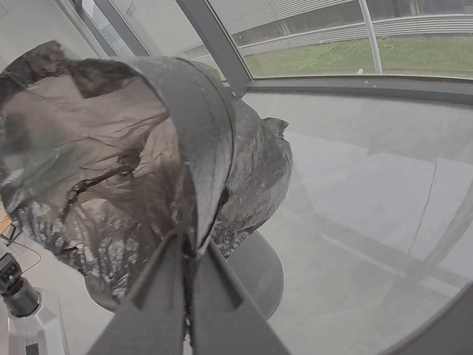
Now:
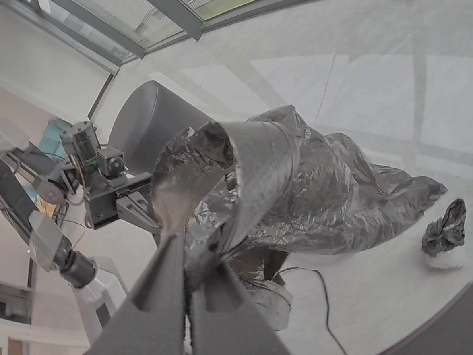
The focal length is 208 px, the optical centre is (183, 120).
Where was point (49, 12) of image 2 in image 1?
[89, 14]
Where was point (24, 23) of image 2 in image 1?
[61, 16]
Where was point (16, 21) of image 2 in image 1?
[56, 10]
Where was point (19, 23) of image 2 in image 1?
[58, 14]
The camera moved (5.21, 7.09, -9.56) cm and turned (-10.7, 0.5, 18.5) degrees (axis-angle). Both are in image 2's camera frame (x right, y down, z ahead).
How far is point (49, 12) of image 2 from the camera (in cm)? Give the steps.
Match in image 1: (89, 14)
Lens distortion: too large to triangulate
Depth ≈ 291.3 cm
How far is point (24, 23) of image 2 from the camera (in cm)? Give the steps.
Match in image 1: (61, 16)
Lens distortion: too large to triangulate
Depth ≈ 295.0 cm
